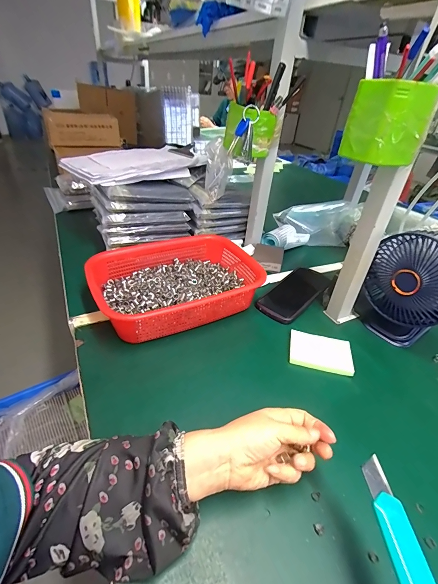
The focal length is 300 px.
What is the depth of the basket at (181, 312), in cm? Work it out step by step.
Opposite edges: (95, 303), (257, 262)
Real span ≈ 30.1 cm
Span in pixels = √((257 − 95)² + (303 − 262)²) = 167 px
Distance from the camera = focal length × real span / span in pixels = 300 × 30.1 / 167 = 54.1 cm
